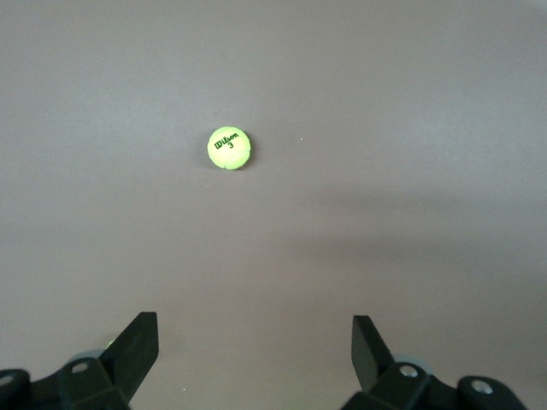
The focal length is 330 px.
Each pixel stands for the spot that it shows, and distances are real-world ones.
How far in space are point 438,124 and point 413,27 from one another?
0.165 metres

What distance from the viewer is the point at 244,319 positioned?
623 mm

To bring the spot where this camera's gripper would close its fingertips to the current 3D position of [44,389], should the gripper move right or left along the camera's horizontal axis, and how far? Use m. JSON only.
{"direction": "left", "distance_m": 0.063}

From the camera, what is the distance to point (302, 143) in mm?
573

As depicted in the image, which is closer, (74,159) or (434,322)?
(74,159)

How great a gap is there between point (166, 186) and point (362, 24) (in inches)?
16.95

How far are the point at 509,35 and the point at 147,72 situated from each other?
609mm

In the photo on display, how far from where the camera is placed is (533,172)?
0.587 metres

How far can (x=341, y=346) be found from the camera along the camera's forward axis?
634 mm

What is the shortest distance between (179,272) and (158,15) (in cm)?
44.0

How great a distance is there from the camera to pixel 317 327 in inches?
24.71

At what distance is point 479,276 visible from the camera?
0.616m

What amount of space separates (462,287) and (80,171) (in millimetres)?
727

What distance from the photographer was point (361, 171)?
22.90 inches

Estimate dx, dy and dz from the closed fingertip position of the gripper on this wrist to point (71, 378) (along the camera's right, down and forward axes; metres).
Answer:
(-0.054, -0.009, -0.061)

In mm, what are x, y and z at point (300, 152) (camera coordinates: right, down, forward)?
(42, -98, 575)

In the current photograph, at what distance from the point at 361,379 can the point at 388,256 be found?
0.501m

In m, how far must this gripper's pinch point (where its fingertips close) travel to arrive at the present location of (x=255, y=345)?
0.509

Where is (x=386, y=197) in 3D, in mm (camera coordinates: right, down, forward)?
(197, -19, 590)

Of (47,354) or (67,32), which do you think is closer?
(67,32)

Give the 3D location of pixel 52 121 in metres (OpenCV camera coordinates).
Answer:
(-0.383, -0.149, 0.562)

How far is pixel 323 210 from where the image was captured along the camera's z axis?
1.942 feet

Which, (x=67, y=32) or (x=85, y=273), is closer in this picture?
(x=67, y=32)

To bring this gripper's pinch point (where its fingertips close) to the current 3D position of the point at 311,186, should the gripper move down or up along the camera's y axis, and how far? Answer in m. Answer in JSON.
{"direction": "up", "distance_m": 0.101}

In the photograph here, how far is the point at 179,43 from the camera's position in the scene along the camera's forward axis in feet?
1.788
